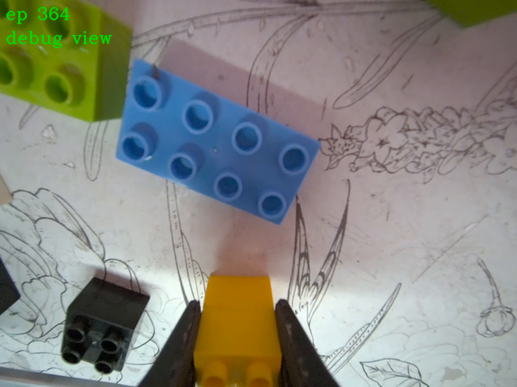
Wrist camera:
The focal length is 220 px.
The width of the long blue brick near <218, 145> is 3.1 cm.
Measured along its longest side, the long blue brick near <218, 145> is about 6.3 cm.
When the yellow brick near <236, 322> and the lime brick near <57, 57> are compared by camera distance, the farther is the yellow brick.
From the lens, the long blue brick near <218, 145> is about 7.2 cm away.
